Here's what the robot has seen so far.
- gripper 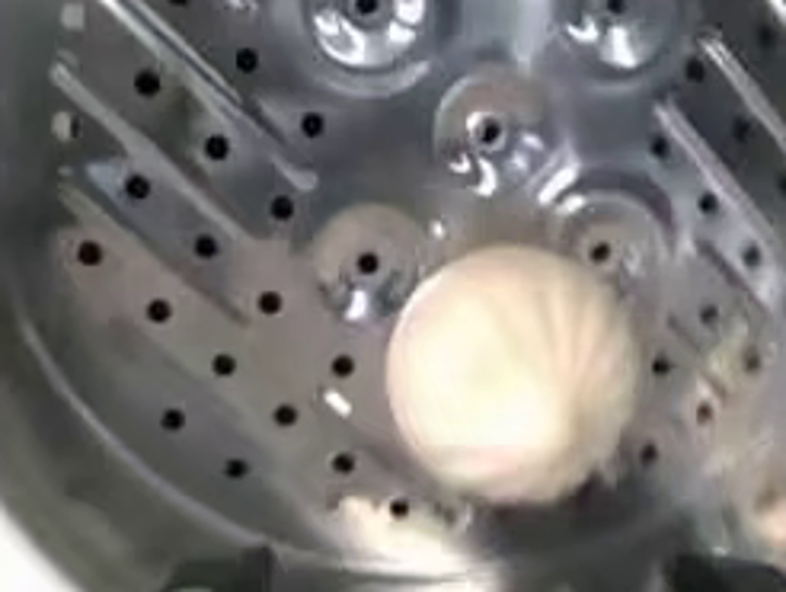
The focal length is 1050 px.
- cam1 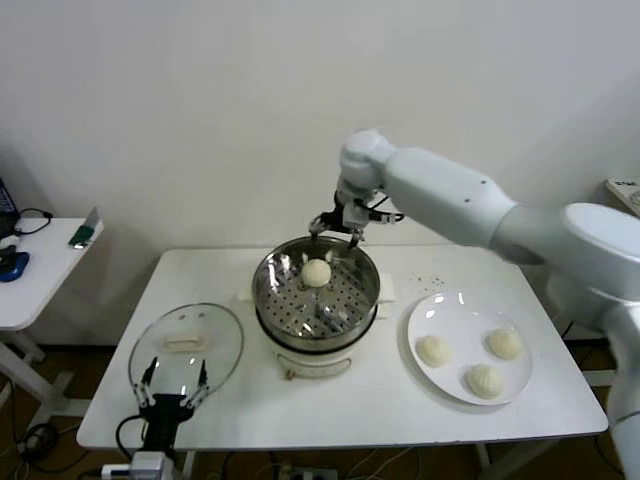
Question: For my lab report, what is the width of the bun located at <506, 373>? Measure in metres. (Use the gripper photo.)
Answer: 0.071

